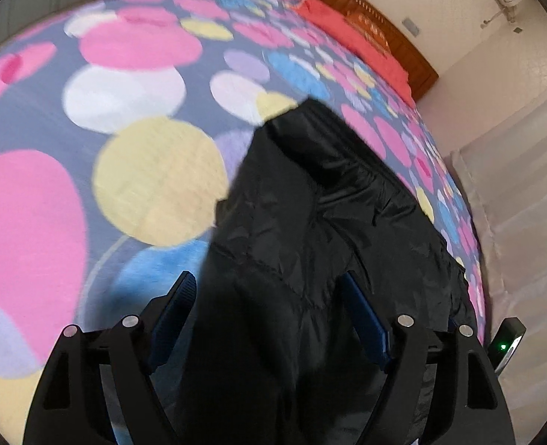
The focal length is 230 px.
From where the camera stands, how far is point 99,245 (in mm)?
105

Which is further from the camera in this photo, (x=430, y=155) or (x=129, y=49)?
(x=430, y=155)

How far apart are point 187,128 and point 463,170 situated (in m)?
1.28

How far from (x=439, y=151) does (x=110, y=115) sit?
158.5cm

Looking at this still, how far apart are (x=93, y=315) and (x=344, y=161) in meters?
0.20

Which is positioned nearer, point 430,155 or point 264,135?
point 264,135

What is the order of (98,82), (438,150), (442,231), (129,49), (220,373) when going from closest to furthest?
(220,373) < (98,82) < (129,49) < (442,231) < (438,150)

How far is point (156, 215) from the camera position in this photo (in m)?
0.13

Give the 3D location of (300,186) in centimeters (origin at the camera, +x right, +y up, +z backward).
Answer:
(1.9, 2.5, -15.9)

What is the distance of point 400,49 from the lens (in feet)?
3.81

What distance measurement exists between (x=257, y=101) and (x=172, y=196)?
6.45 inches

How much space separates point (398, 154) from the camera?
0.48 metres

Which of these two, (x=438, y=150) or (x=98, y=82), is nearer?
(x=98, y=82)

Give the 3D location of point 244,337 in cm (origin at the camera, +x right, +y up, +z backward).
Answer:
(-1.4, -5.8, -10.4)

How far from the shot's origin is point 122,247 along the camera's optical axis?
0.11 metres

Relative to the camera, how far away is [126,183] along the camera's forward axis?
0.13 m

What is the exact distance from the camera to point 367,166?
0.602 ft

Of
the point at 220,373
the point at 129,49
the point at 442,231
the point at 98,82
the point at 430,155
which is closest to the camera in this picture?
the point at 220,373

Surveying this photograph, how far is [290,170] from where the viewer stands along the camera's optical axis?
16.0 centimetres

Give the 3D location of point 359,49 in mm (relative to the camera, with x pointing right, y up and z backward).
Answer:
(494, 968, -953)

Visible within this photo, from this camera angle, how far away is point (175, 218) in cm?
14.0

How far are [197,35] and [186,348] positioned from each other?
1.248 feet

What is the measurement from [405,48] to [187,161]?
6.368 feet
